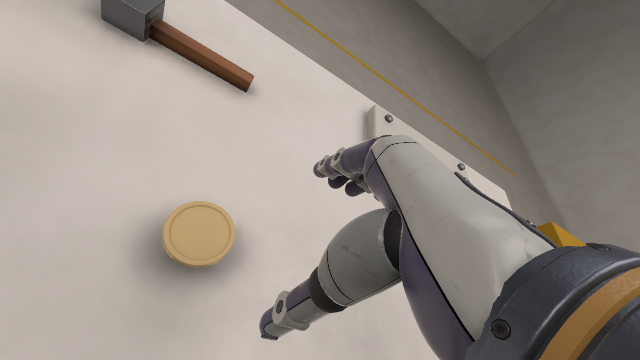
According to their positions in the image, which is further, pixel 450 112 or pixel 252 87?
pixel 450 112

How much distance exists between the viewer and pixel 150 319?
26.8cm

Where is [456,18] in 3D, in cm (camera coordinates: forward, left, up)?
(648.2, -331.0, 391.7)

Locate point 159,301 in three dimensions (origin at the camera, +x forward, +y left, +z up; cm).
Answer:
(27.9, 16.7, -12.7)

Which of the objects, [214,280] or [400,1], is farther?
[400,1]

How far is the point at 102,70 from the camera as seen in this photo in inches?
14.47

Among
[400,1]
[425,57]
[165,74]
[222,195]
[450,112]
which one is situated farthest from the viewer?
[400,1]

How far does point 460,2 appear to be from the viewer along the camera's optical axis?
20.415 ft

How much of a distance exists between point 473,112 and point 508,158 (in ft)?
2.969

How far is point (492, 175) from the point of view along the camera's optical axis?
3436 mm

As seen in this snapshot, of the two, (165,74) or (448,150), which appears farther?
(448,150)

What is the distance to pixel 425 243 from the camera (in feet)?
0.260

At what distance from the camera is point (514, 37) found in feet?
21.472

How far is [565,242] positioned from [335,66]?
2186 mm

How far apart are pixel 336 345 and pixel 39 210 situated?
0.366 m

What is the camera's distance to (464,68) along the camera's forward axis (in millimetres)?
5627

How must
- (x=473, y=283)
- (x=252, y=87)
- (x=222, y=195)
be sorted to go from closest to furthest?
(x=473, y=283) → (x=222, y=195) → (x=252, y=87)

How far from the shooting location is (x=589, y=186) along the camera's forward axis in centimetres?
400.8

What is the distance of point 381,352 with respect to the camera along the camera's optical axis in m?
0.389

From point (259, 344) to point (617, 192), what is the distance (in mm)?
5403

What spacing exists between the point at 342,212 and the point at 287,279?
0.164 meters

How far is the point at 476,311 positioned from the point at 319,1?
3.731 meters

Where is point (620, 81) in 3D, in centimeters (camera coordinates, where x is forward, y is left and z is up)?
(424.4, -477.1, 156.4)
